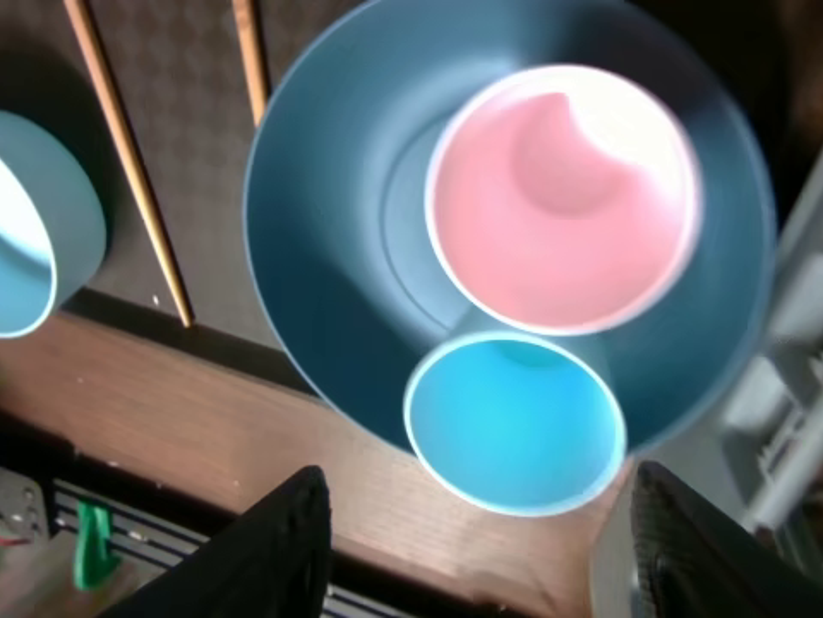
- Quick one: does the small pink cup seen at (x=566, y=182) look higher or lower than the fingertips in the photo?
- higher
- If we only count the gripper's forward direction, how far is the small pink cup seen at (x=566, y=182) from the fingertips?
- 15.7 centimetres
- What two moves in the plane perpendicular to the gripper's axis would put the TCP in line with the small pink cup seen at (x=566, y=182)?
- right 3.9 centimetres, up 2.2 centimetres
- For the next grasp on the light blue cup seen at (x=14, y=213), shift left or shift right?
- left
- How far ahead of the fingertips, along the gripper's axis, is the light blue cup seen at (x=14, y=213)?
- 22.9 centimetres
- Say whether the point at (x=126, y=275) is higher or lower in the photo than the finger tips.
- higher
